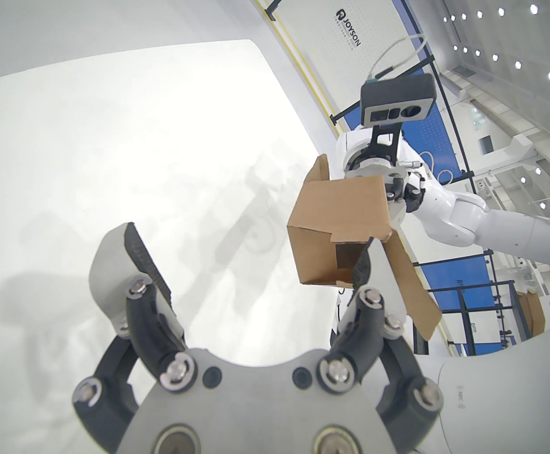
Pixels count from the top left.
Question: Say which is nearer to the lens: the spot at [478, 306] or the spot at [382, 52].
Answer: The spot at [382, 52]

Question: What distance separates the spot at [199, 237] from the camera? Roughly is fine.
Answer: Approximately 0.3 m

Question: Where along the depth axis is the spot at [304, 206], counting from the camera? Roughly is fine.
Answer: Approximately 0.2 m

Question: Distance from camera: which is greater, the spot at [485, 335] or the spot at [309, 20]?
Answer: The spot at [485, 335]

Question: distance camera the spot at [309, 118]
Roughly is fine.
Answer: Approximately 2.3 m

